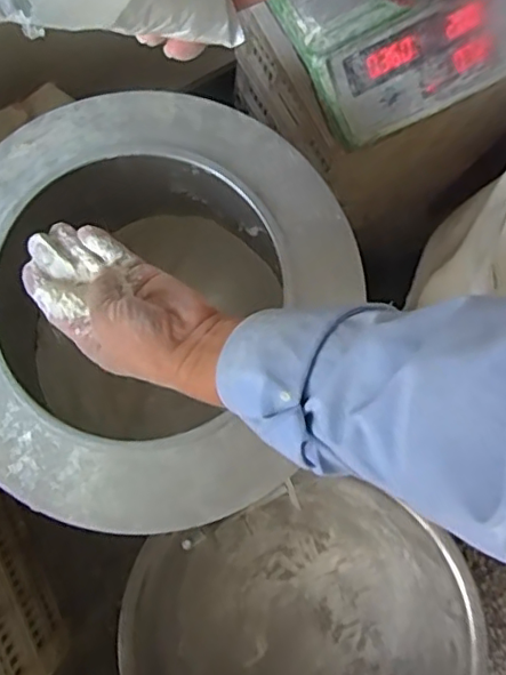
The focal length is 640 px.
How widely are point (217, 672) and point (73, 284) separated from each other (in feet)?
3.104

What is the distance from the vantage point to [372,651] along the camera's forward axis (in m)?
1.184

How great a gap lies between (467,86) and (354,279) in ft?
0.931

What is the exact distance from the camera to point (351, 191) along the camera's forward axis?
961 mm

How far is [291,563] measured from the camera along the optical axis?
3.932ft

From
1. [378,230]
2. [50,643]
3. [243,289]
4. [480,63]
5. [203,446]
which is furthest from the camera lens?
[378,230]

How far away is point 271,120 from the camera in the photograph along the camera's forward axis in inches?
36.69

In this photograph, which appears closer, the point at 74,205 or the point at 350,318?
the point at 350,318

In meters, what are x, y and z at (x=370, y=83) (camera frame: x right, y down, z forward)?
(0.114, -0.248, 0.621)

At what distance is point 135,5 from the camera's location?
0.270 meters

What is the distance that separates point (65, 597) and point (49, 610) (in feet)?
0.356

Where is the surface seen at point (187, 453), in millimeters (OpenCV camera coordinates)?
(-49, 86, 476)

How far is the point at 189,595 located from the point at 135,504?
2.547ft

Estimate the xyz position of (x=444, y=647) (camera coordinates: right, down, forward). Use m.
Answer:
(0.309, 0.502, 1.098)

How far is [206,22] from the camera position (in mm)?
326

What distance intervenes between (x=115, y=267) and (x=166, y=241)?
337 mm

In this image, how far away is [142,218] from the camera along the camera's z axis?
2.544ft

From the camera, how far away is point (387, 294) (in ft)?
3.590

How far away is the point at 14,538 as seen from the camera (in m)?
0.974

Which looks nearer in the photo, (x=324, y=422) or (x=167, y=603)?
(x=324, y=422)

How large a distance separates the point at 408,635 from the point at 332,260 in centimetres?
91.7

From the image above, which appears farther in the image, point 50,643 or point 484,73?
point 50,643

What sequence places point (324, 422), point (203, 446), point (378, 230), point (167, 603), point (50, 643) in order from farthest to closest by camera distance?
point (378, 230) → point (167, 603) → point (50, 643) → point (203, 446) → point (324, 422)
